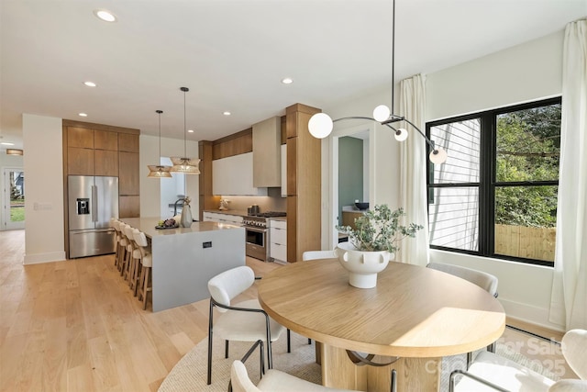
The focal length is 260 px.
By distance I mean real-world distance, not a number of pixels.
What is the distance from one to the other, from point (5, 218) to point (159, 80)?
1042cm

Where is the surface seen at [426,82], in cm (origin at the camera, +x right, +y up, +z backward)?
(174, 148, -338)

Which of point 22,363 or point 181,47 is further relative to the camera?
point 181,47

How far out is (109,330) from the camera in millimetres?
2568

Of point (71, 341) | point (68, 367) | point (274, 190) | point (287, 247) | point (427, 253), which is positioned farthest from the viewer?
point (274, 190)

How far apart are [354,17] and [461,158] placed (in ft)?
7.11

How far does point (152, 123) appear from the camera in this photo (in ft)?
18.5

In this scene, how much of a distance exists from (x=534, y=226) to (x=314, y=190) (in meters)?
2.93

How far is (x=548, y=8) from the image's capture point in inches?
85.3

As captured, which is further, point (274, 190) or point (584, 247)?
point (274, 190)

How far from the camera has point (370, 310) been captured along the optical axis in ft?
4.05

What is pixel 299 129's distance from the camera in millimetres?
4461

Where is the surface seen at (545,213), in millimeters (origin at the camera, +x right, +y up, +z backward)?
(2608, -181, -2693)

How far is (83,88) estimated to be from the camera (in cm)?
373

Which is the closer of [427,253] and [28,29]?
[28,29]

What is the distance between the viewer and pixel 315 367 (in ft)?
6.67

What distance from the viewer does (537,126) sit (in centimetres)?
274

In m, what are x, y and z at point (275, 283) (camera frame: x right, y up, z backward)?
(-0.11, -0.54, -1.62)

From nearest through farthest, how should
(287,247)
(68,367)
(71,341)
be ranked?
1. (68,367)
2. (71,341)
3. (287,247)

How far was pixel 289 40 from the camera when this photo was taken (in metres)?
2.59

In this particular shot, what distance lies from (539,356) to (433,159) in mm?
1830

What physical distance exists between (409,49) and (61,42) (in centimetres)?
355

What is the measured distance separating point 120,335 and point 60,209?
432 cm
